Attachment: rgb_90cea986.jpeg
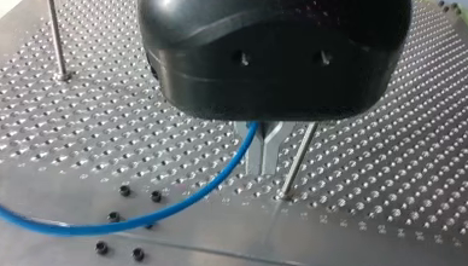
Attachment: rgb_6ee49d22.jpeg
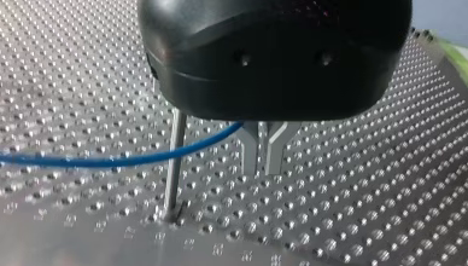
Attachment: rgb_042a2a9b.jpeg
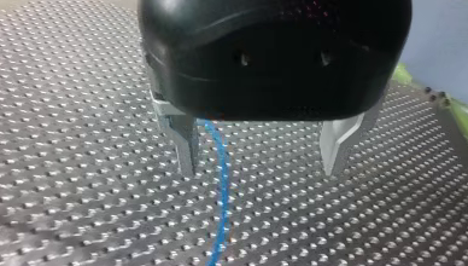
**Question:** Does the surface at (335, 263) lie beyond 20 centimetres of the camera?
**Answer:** yep

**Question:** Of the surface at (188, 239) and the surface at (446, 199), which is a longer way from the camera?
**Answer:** surface at (446, 199)

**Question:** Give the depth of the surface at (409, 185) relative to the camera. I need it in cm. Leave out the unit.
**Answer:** 47.9

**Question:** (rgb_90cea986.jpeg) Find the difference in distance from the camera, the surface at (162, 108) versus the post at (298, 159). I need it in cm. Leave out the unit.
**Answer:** 10.1

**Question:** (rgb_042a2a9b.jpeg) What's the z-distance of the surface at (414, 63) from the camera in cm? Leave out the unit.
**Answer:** 79.8

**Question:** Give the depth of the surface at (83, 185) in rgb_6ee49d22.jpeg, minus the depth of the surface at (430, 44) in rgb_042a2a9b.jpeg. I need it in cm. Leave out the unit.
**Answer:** -50.0

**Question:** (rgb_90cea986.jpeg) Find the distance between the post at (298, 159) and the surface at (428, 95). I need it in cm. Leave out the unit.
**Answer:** 33.3

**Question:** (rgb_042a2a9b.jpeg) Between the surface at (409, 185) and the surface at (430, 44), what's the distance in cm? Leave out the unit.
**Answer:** 42.5

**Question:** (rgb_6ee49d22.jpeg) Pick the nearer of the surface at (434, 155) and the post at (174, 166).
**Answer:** post at (174, 166)

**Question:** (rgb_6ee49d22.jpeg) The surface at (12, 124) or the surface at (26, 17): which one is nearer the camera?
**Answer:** surface at (12, 124)

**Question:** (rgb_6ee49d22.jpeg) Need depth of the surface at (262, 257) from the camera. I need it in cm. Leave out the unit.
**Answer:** 24.8

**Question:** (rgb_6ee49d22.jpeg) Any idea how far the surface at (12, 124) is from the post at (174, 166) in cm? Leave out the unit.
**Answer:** 16.9

